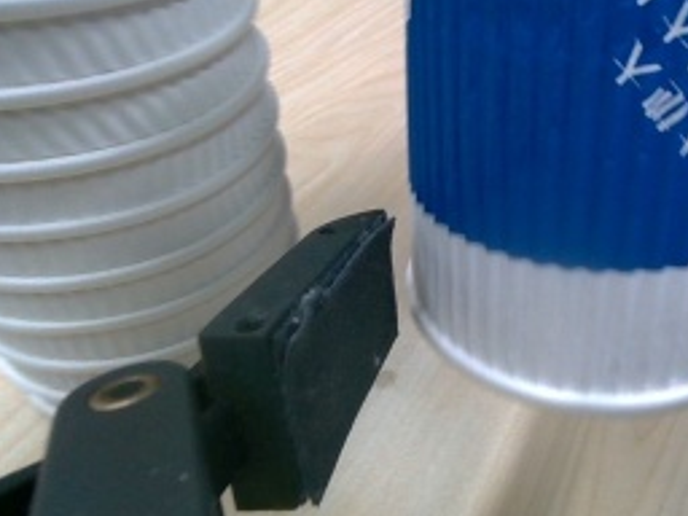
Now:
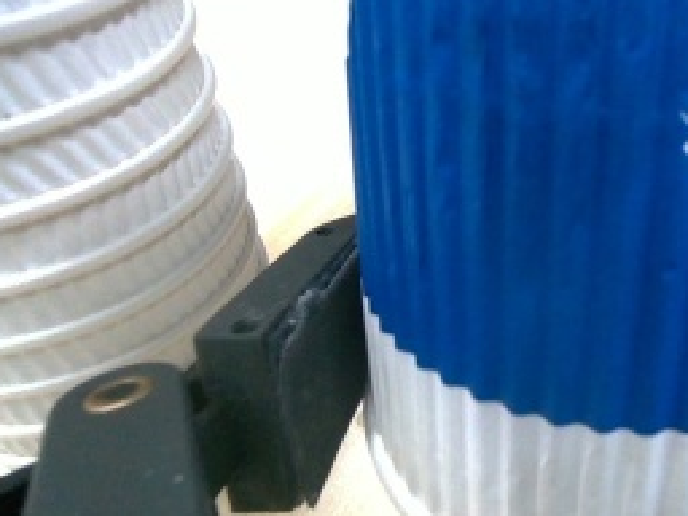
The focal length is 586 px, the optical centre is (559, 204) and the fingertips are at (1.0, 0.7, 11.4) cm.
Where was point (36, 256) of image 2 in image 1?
[91, 205]
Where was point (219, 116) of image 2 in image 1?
[268, 95]
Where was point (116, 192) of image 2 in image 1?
[167, 154]
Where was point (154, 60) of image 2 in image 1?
[216, 36]
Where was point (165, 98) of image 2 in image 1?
[219, 74]
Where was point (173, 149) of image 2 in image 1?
[222, 120]
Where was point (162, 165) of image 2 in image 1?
[210, 134]
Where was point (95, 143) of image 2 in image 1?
[153, 107]
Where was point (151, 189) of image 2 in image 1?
[198, 154]
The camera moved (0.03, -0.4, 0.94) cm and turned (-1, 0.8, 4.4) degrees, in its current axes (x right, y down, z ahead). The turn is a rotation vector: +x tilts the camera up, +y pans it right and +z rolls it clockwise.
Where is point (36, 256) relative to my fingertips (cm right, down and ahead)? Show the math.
Match in image 1: (91, 205)
Lens distortion: small
Without the rotation = (91, 205) rotated by (1, -0.8, -4.4) degrees = (79, 231)
Shift in x = 79 − 36 = 43 px
Pixels from centre = 79 − 559 = -480 px
Depth = (focal length × move right − pixels from centre × move ahead) / shift = (586 × 0.03 − (-480) × 0.94) / 43 = (17.58 − (-451.2)) / 43 = 468.78 / 43 = 10.9 cm
Right of the camera ≈ -9.9 cm
Down from the camera ≈ 1.0 cm
Offset = (right, down, depth) − fingertips = (-9.9, 1.0, 10.9) − (1.0, 0.7, 11.4) = (-10.9, 0.3, -0.5) cm
Between the fingers? no
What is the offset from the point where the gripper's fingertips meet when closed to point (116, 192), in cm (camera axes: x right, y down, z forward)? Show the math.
Match in image 1: (167, 154)
Lens distortion: small
Without the rotation = (167, 154) rotated by (1, -0.8, -4.4) degrees = (151, 174)
Shift in x = 151 − 116 = 35 px
Pixels from centre = 151 − 559 = -408 px
Depth = (focal length × move right − pixels from centre × move ahead) / shift = (586 × 0.03 − (-408) × 0.94) / 35 = (17.58 − (-383.52)) / 35 = 401.1 / 35 = 11.5 cm
Right of the camera = (x − centre x) × depth / focal length = (116 − 559) × 11.5 / 586 = -8.7 cm
Down from the camera = (y − centre y) × depth / focal length = (192 − 204) × 11.5 / 586 = -0.2 cm
Offset = (right, down, depth) − fingertips = (-8.7, -0.2, 11.5) − (1.0, 0.7, 11.4) = (-9.7, -0.9, 0.1) cm
Between the fingers? no
